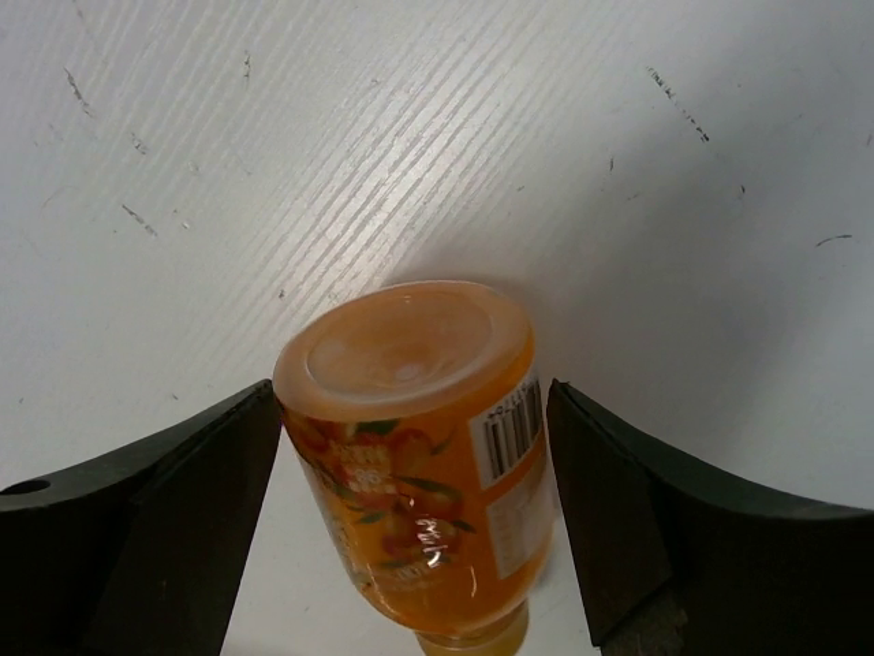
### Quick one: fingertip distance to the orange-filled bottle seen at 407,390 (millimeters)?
27

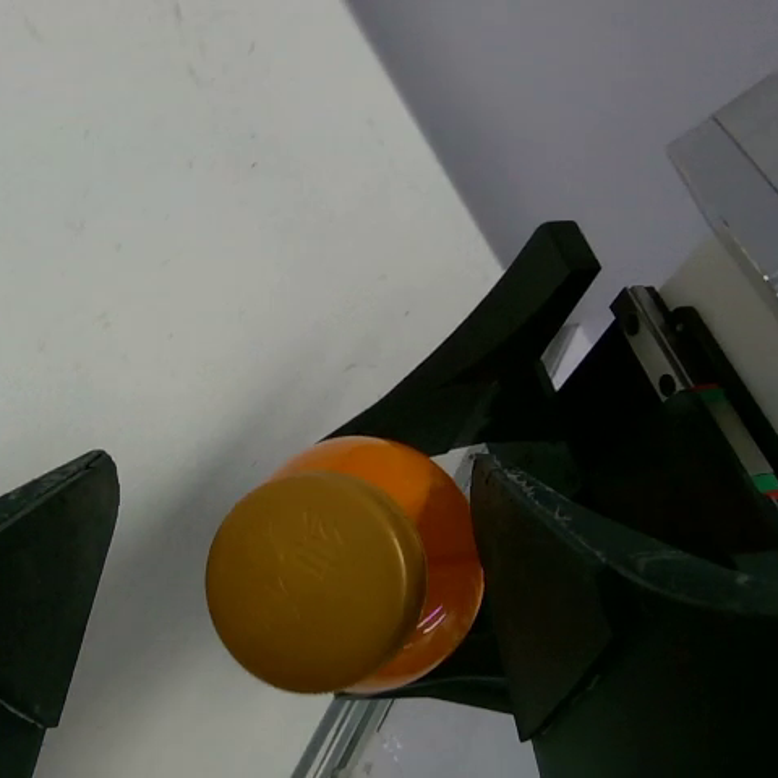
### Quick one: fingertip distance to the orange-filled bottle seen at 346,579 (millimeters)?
38

